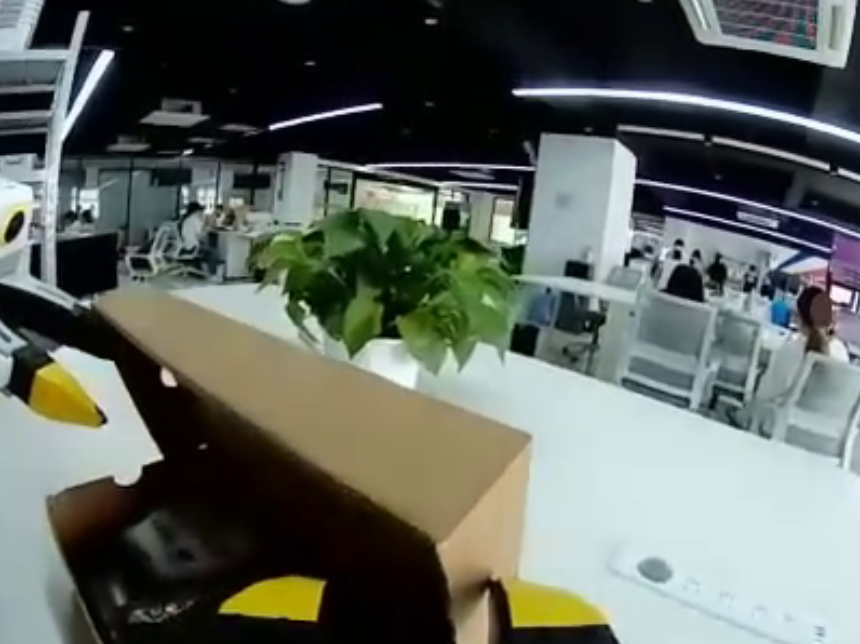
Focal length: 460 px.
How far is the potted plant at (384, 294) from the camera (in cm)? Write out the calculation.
True size ≈ 36.3 cm
Opposite edges: (259, 260), (509, 329)
Size in the image = √((509 − 259)² + (329 − 260)²) = 259 px
Depth = focal length × true size / size in the image = 460 × 36.3 / 259 = 64.5 cm
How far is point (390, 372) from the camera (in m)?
0.652
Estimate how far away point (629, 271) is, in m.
4.480
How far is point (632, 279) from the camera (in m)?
4.413
